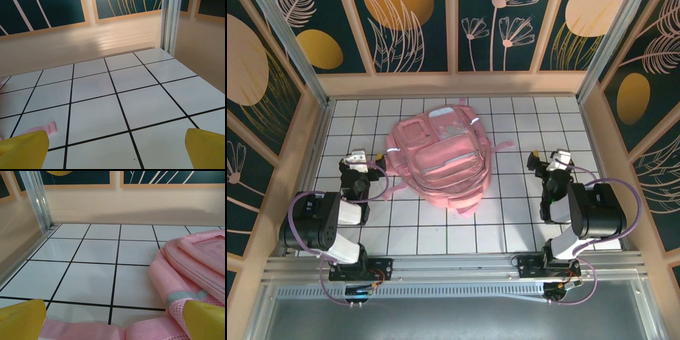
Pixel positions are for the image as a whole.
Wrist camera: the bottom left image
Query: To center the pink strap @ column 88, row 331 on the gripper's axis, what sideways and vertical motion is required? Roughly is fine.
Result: left: 3 cm / down: 10 cm
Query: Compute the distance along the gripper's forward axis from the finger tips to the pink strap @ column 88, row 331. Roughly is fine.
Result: 5 cm
